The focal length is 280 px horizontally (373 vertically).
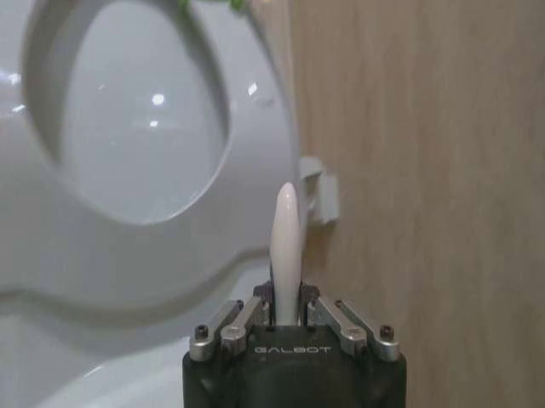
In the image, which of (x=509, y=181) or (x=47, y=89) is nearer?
(x=47, y=89)

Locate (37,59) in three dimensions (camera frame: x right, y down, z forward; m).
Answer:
(-0.258, -0.120, 0.298)

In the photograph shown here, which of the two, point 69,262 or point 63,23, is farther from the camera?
point 63,23

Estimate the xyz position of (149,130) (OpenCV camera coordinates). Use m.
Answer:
(-0.168, -0.076, 0.368)

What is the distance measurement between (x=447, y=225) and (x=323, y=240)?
34.1 centimetres

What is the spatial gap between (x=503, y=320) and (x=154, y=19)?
2.110ft

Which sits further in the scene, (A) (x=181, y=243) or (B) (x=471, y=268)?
(B) (x=471, y=268)

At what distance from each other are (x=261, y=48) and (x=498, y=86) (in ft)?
1.242

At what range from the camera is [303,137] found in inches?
32.82

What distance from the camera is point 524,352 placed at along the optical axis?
1.351ft

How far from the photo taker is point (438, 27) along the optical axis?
1.678 ft

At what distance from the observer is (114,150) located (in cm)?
34.3

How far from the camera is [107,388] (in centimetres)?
28.1

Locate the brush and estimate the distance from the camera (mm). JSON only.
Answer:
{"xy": [284, 246], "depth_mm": 183}

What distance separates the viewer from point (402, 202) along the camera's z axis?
581mm

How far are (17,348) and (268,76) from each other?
36.3 cm

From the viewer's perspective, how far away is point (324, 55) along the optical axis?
77.5 cm

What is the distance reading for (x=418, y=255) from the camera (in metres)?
0.552
